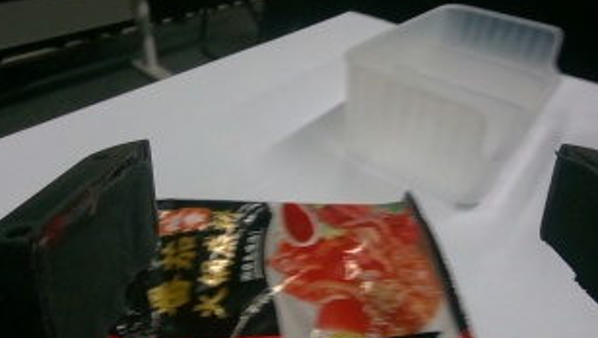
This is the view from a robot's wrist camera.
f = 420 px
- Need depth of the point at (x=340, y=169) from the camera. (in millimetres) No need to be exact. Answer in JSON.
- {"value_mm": 363}
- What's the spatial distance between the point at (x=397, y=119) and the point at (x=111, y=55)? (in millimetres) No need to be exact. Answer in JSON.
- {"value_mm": 2006}
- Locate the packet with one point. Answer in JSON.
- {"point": [307, 292]}
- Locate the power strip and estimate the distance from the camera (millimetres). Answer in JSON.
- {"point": null, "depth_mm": null}
